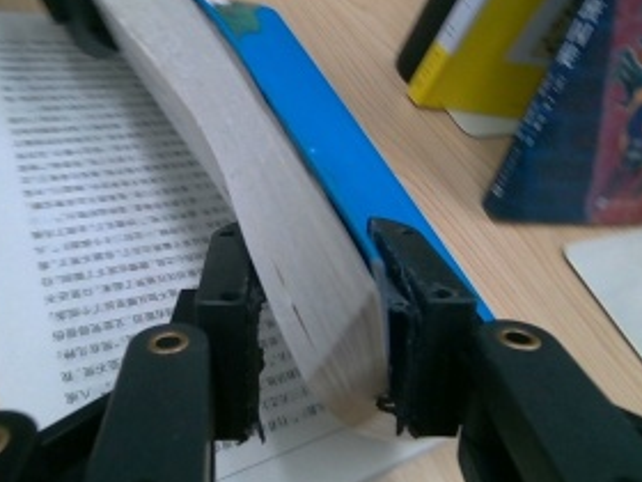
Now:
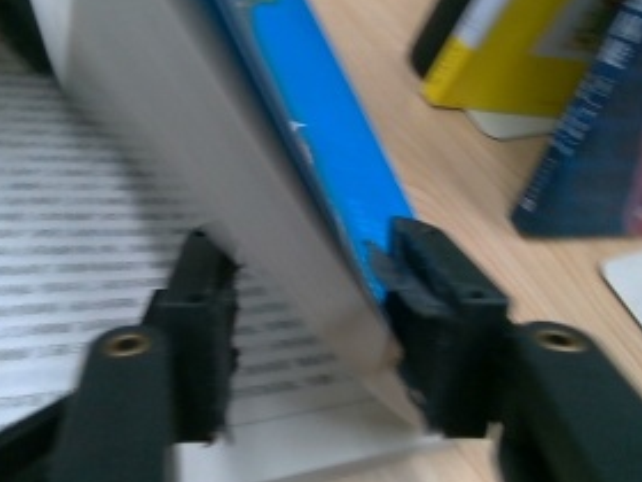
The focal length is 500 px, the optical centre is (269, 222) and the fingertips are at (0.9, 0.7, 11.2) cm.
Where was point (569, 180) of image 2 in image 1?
[533, 168]
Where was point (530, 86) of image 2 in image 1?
[504, 90]
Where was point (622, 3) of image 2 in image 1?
[577, 13]
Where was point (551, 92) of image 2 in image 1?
[523, 96]
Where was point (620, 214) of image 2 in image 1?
[582, 203]
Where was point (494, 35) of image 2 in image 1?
[469, 42]
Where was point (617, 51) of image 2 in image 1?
[570, 53]
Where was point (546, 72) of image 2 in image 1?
[519, 77]
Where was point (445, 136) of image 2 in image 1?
[428, 133]
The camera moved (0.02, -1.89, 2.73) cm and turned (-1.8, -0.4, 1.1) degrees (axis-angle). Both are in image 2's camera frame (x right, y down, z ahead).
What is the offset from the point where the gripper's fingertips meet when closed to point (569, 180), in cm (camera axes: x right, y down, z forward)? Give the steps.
Same point in image 1: (533, 168)
Lens distortion: small
Corrected for the turn = (533, 168) rotated by (1.8, 0.4, -1.1) degrees = (537, 147)
Parallax in y = 147 - 180 = -33 px
Pixels from centre = 147 - 222 = -75 px
Depth = (focal length × move down - pixels from centre × move ahead) / parallax = (500 × (-1.89) - (-75) × 2.73) / (-33) = (-945 - (-204.75)) / (-33) = -740.25 / (-33) = 22.4 cm
Right of the camera ≈ 13.6 cm
Down from the camera ≈ -1.9 cm
Offset = (right, down, depth) - fingertips = (13.6, -1.9, 22.4) - (0.9, 0.7, 11.2) = (12.7, -2.6, 11.2) cm
Would closing now pinch that exact spot? no
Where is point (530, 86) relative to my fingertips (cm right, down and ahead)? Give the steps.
Same point in image 1: (504, 90)
Lens distortion: small
Corrected for the turn = (504, 90) rotated by (1.8, 0.4, -1.1) degrees = (508, 68)
Parallax in x = 508 - 530 = -22 px
Pixels from centre = 508 - 269 = 239 px
Depth = (focal length × move right - pixels from centre × move ahead) / parallax = (500 × 0.02 - 239 × 2.73) / (-22) = (10 - 652.47) / (-22) = -642.47 / (-22) = 29.2 cm
Right of the camera ≈ 15.4 cm
Down from the camera ≈ -8.0 cm
Offset = (right, down, depth) - fingertips = (15.4, -8.0, 29.2) - (0.9, 0.7, 11.2) = (14.5, -8.7, 18.0) cm
Would closing now pinch that exact spot? no
